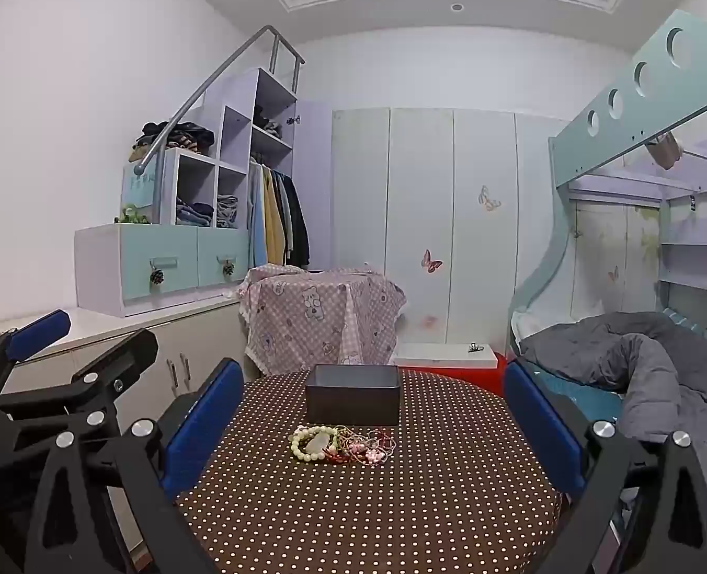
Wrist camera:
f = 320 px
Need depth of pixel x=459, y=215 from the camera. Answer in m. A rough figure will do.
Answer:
1.74 metres
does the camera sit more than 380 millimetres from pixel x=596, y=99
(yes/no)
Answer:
yes
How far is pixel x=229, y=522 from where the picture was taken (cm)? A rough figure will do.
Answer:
25 centimetres
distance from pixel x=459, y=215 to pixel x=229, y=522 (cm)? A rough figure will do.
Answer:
178 centimetres
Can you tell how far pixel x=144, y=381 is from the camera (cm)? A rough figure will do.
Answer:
77 centimetres
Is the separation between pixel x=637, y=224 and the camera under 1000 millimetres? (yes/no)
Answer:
no
